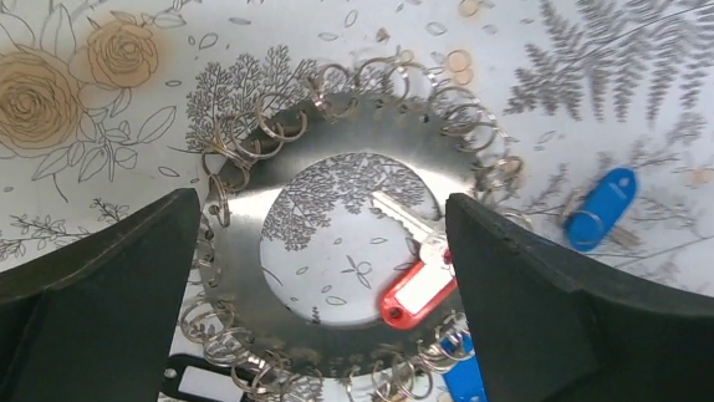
Q: In relation to the red-tagged key at pixel [422, 289], is the blue-tagged key at pixel [606, 202] right or left in the image?
A: right
Q: To reach the blue-tagged key at pixel [606, 202] in this image, which way should the red-tagged key at pixel [422, 289] go vertically?
A: up
